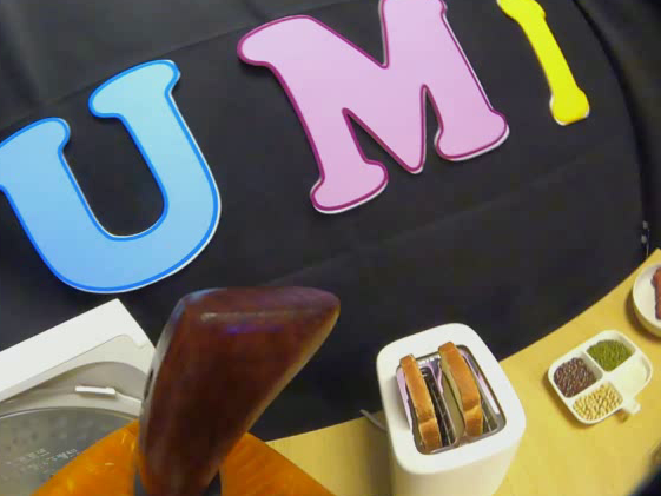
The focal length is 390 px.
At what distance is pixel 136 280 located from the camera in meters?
0.484

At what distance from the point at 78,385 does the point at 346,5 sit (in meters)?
0.608

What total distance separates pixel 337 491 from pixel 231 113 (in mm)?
594

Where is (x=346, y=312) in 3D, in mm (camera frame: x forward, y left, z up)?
(591, -30, -113)

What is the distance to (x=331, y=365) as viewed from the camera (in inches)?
24.20

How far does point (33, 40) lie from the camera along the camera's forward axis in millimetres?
357

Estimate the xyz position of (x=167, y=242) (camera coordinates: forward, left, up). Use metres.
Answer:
(0.486, 0.223, 0.009)

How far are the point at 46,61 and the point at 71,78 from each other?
0.059 metres

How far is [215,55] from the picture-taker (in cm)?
44.0

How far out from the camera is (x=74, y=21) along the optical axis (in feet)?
1.207

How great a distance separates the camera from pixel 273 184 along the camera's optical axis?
508 millimetres

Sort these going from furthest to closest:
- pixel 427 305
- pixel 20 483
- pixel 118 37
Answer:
pixel 427 305 → pixel 118 37 → pixel 20 483

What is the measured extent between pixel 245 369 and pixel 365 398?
2.161 ft

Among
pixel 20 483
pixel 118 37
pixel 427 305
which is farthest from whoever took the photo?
pixel 427 305

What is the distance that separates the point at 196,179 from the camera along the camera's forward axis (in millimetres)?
476

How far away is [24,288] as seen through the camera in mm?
431

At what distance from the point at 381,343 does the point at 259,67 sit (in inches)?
20.15

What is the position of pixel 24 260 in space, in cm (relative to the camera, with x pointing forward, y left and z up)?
(42.6, 44.8, -2.4)

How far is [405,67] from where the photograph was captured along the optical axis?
507 mm

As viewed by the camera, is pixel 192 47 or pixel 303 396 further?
pixel 303 396

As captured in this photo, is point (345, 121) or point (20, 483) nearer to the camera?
point (20, 483)

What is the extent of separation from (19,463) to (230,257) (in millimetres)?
410
